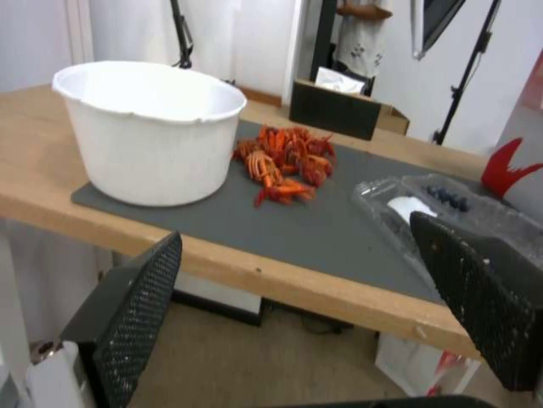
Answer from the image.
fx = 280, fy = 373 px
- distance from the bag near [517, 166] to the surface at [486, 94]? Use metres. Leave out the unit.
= 2.283
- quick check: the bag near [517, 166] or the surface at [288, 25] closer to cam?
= bag near [517, 166]
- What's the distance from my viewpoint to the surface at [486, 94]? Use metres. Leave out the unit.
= 2.268
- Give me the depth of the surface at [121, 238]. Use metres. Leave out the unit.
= 0.295
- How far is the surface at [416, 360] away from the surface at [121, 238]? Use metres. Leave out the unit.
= 1.131
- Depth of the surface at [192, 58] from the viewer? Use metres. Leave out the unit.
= 0.856
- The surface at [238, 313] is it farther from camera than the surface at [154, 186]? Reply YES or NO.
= YES
